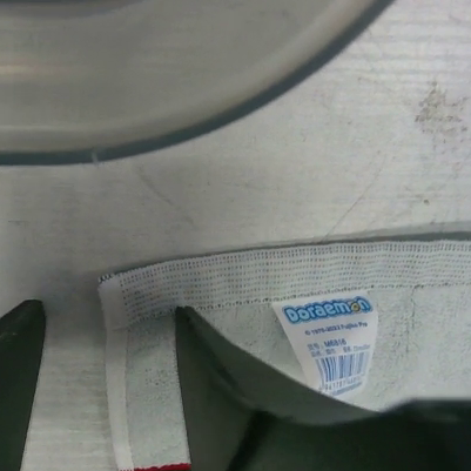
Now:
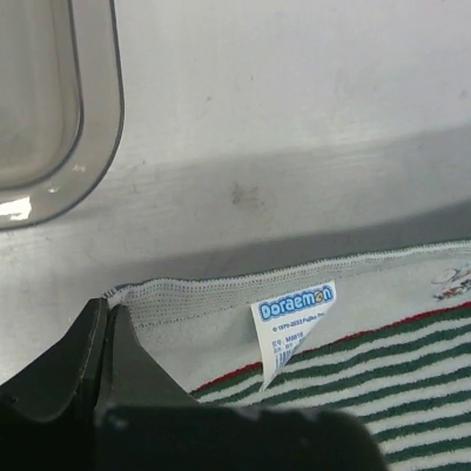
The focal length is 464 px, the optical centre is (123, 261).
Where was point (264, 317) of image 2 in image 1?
moved
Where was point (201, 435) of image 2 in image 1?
on the gripper
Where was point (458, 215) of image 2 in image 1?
out of view
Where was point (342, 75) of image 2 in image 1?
out of view
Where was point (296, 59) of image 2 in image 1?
out of view
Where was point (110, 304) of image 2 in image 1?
on the gripper
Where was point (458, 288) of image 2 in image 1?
out of view
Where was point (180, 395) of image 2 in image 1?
on the gripper
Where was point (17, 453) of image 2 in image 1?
on the gripper
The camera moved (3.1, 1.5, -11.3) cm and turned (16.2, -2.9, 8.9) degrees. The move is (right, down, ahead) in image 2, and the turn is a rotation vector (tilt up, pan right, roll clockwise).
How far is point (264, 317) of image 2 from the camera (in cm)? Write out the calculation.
In image 1: it moved, so can't triangulate
Depth ≈ 18.1 cm
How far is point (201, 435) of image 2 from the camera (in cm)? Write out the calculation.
In image 1: it moves with the camera, so can't triangulate
Depth ≈ 3.1 cm
